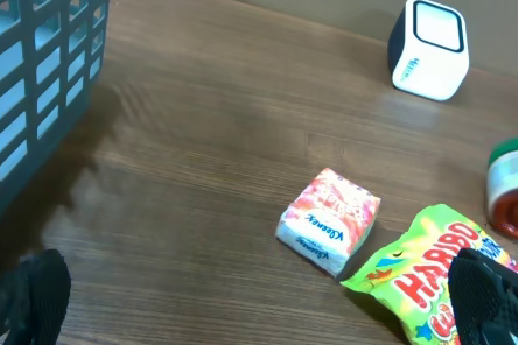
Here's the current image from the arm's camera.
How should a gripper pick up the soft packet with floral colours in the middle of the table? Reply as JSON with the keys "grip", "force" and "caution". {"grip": "pinch it across two opposite sides", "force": "light", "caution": "avoid crushing the soft pack or catching the bag beside it"}
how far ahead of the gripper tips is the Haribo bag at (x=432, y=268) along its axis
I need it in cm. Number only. 12.2
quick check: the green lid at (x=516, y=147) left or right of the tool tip right
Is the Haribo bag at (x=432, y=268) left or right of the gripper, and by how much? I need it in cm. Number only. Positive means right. 11.6
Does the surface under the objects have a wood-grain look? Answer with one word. Yes
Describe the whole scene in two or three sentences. A brown wood-grain surface holds several items, seen from between two dark gripper fingers. A pink and white Kleenex pack sits near the middle, with a bright green candy bag to its right and a partly visible jar at the right edge. A blue-grey slotted basket stands at the upper left, and a small white and dark boxy object is at the upper right.
